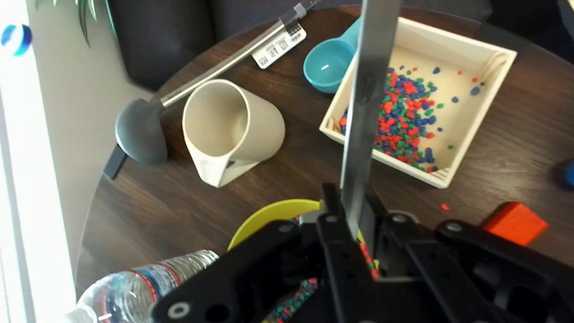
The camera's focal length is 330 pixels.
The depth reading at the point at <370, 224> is 5.6 inches.
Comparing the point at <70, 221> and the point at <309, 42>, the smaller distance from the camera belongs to the point at <309, 42>.
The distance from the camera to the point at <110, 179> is 20.1 inches.
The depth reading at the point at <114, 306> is 10.9 inches.
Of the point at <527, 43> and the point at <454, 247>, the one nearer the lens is the point at <454, 247>.
